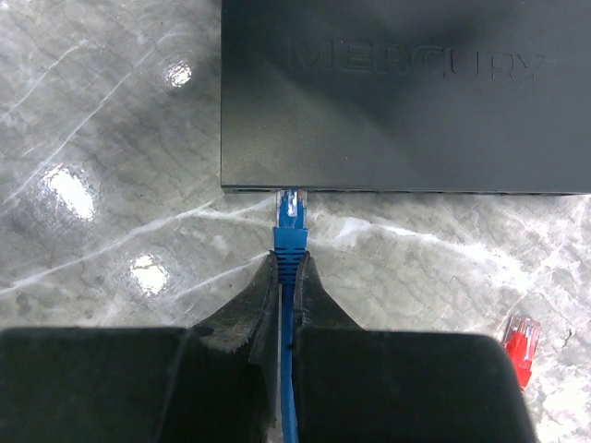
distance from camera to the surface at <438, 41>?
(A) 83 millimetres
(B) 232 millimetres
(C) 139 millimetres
(C)
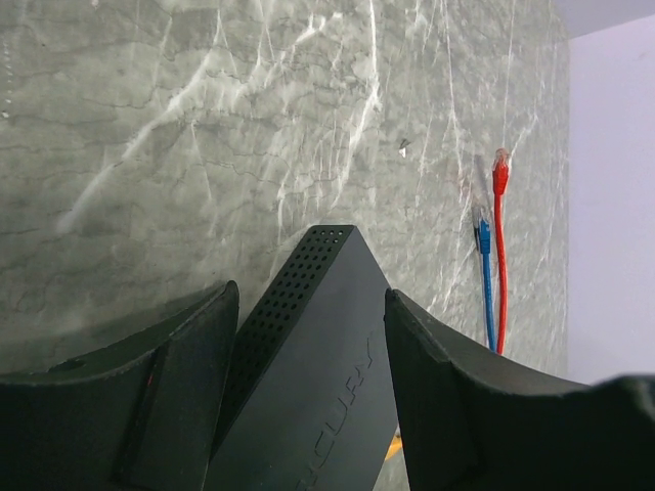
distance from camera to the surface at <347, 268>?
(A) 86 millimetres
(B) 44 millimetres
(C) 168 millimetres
(C)
